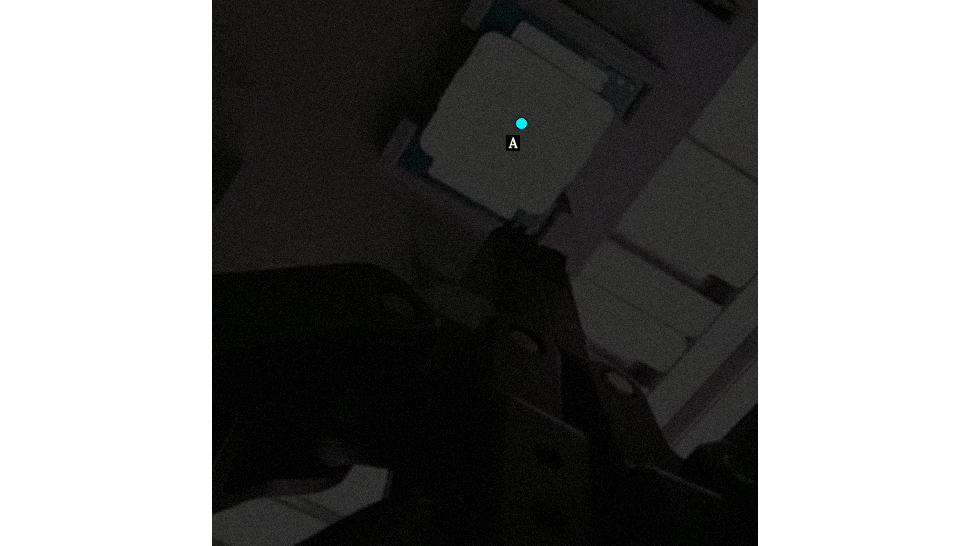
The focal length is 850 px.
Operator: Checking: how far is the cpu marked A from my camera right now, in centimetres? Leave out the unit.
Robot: 22.9
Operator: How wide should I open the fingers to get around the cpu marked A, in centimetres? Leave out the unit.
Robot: 4.3
